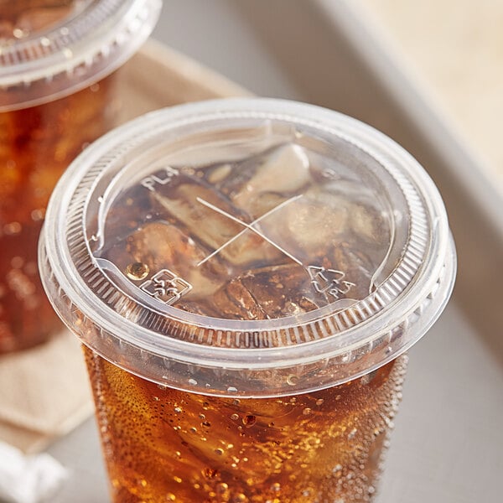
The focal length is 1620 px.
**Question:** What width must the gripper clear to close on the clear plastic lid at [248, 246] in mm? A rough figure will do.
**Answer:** Approximately 99 mm.

